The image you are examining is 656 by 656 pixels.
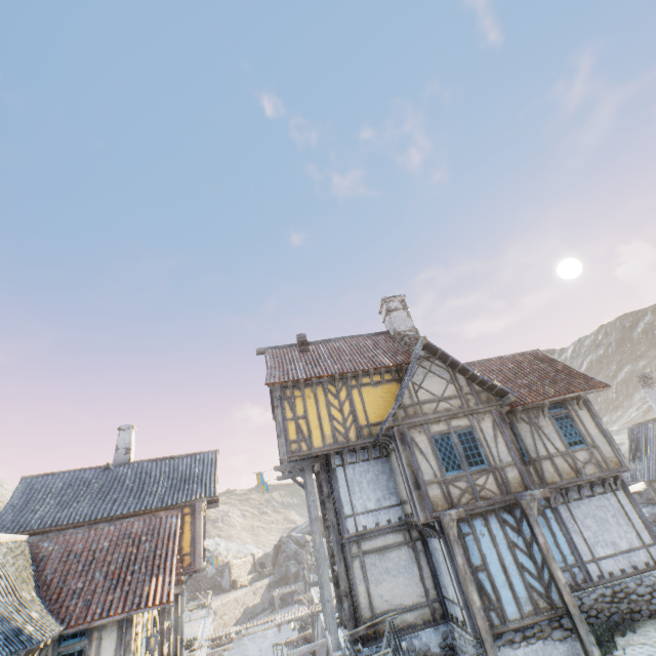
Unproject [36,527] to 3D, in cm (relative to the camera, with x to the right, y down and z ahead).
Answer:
(-1359, 929, 1528)

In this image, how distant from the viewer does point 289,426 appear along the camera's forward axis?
1326 cm

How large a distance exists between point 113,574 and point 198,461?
8.41m

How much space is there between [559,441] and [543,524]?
3091 mm

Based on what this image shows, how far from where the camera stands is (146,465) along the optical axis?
1964cm

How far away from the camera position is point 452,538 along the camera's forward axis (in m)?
9.77

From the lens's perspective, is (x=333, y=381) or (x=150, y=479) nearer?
(x=333, y=381)

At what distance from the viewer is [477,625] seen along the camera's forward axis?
8914mm

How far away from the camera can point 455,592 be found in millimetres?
10016

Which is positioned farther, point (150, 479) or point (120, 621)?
point (150, 479)

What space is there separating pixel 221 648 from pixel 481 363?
20354 mm

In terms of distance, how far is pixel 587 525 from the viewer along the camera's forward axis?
11.9 meters

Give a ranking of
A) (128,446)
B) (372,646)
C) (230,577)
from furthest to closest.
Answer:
(230,577)
(128,446)
(372,646)

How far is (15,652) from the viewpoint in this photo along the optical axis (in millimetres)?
7836

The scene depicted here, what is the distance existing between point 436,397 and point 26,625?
1392 cm

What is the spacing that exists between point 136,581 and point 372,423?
33.6 ft

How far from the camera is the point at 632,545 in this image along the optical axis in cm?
1155

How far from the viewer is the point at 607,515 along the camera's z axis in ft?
39.5

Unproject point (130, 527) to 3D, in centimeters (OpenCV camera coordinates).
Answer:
(-825, 833, 1371)

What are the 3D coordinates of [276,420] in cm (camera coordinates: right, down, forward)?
(-211, 378, 1338)

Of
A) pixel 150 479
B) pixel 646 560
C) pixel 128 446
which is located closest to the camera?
pixel 646 560

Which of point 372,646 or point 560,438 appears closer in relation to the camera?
point 372,646

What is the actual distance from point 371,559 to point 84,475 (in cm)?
1678
